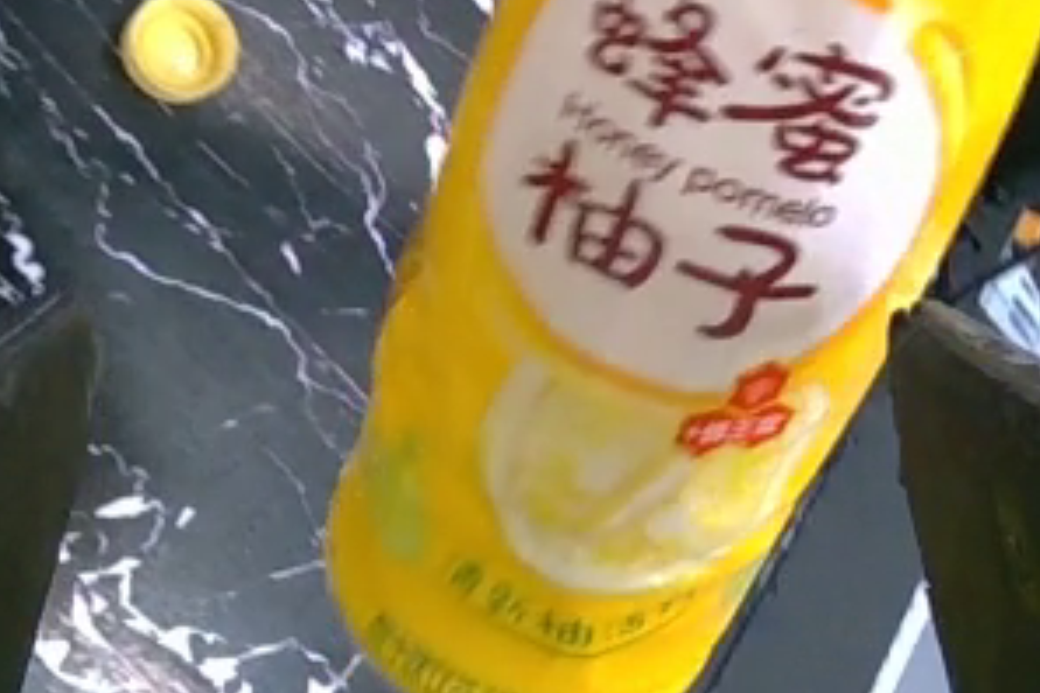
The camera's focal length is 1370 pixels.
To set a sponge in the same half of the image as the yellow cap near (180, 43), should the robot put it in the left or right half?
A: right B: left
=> B
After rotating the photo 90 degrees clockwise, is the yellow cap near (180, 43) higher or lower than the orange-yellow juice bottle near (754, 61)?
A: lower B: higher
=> B
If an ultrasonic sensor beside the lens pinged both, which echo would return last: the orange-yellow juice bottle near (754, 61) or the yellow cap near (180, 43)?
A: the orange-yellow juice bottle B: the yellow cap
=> B
